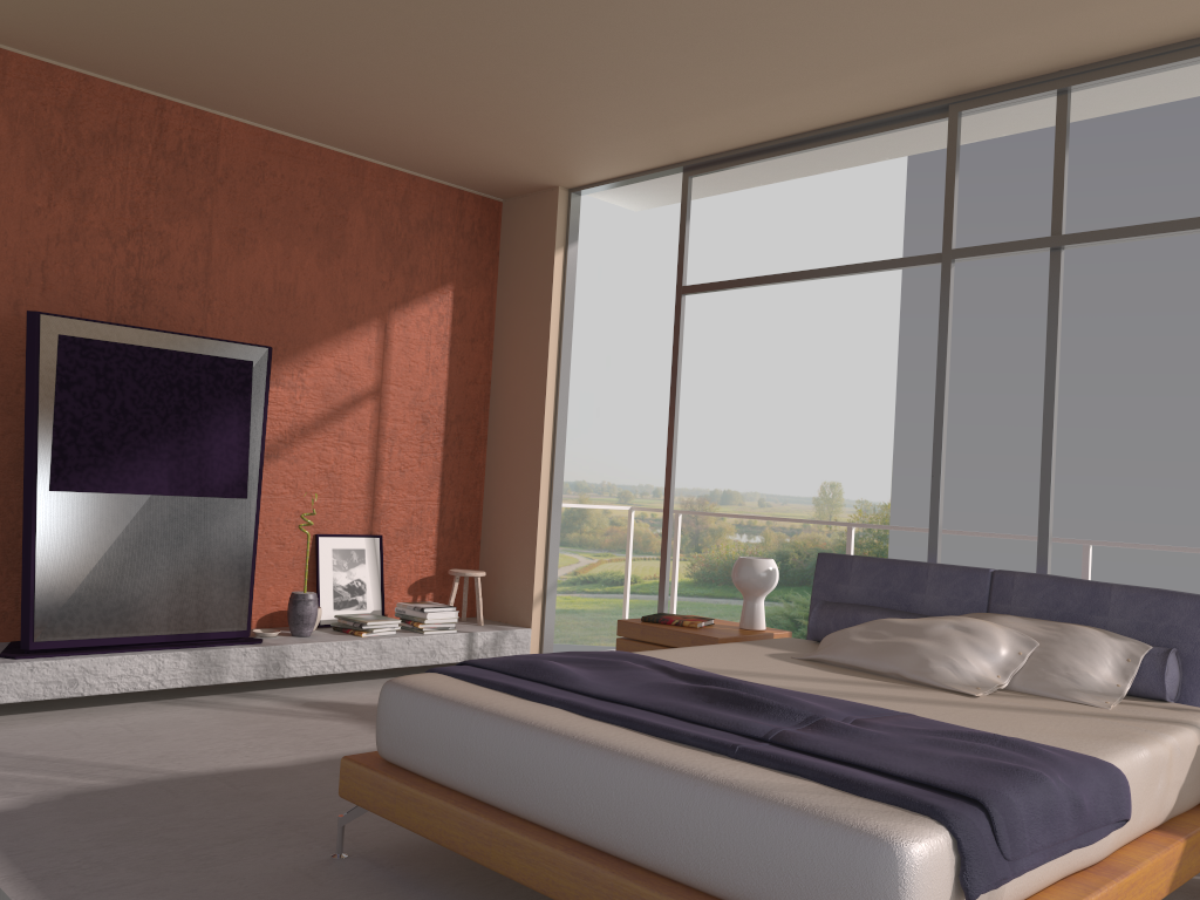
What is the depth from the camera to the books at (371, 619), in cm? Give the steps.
Edges: (337, 620), (400, 619)
Physical size across the line of sight ≈ 37.0 cm
Apparent size = √((400 - 337)² + (620 - 619)²) = 63 px
Focal length ≈ 1040 px
Depth = focal length × physical size / apparent size = 1040 × 37.0 / 63 = 610.8 cm
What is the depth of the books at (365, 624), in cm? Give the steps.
Edges: (330, 623), (399, 623)
Physical size across the line of sight ≈ 40.6 cm
Apparent size = 399 - 330 = 69 px
Depth = focal length × physical size / apparent size = 1040 × 40.6 / 69 = 611.9 cm
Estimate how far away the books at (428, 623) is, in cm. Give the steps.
Edges: (400, 623), (457, 624)
Physical size across the line of sight ≈ 34.8 cm
Apparent size = √((457 - 400)² + (624 - 623)²) = 57 px
Depth = focal length × physical size / apparent size = 1040 × 34.8 / 57 = 634.9 cm
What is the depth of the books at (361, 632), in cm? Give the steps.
Edges: (332, 629), (399, 631)
Physical size across the line of sight ≈ 39.2 cm
Apparent size = √((399 - 332)² + (631 - 629)²) = 67 px
Depth = focal length × physical size / apparent size = 1040 × 39.2 / 67 = 608.5 cm
